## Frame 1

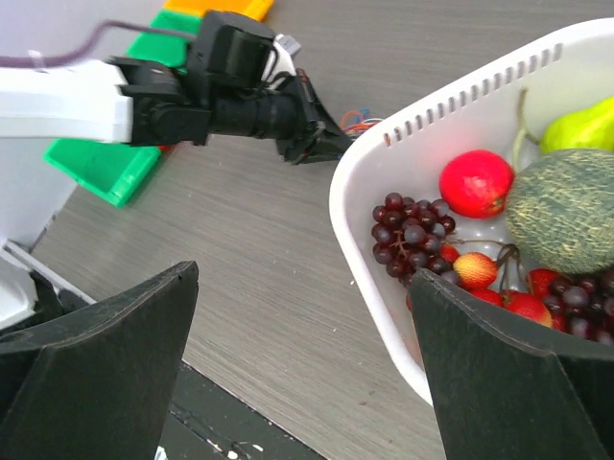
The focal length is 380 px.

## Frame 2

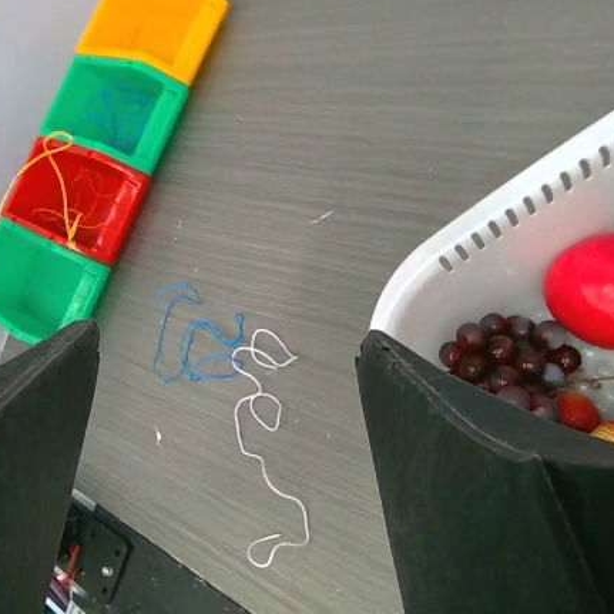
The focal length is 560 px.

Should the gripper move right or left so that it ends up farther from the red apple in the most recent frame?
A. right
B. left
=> B. left
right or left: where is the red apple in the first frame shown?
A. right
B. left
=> A. right
